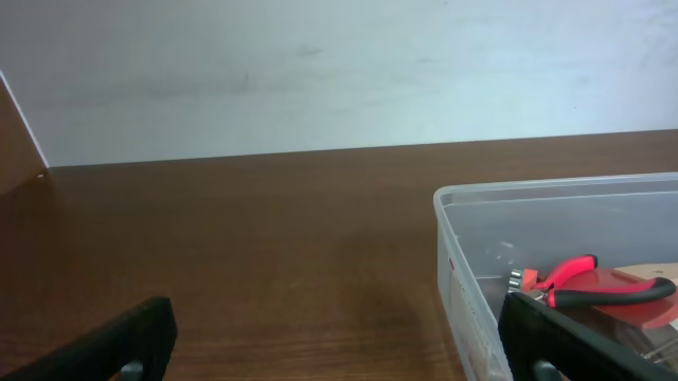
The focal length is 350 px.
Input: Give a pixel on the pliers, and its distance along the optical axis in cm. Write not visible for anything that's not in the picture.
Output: 609,297, 25.0 centimeters
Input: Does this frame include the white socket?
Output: no
